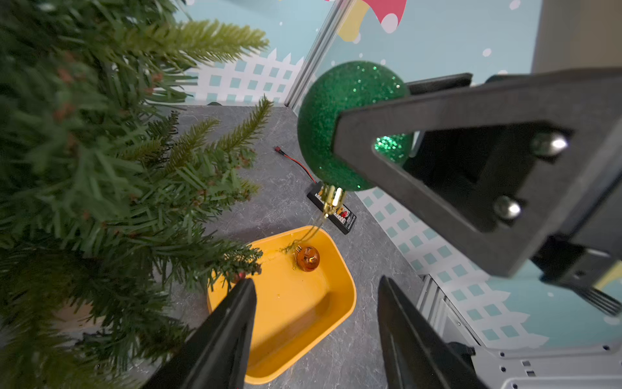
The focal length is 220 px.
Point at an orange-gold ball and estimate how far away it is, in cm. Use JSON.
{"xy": [308, 258], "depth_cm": 42.7}
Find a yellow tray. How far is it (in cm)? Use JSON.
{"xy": [347, 303], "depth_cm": 39.4}
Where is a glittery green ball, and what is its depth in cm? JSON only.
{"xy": [332, 111], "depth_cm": 8.9}
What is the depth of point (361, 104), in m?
0.087
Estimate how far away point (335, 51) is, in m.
0.694
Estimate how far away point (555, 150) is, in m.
0.067
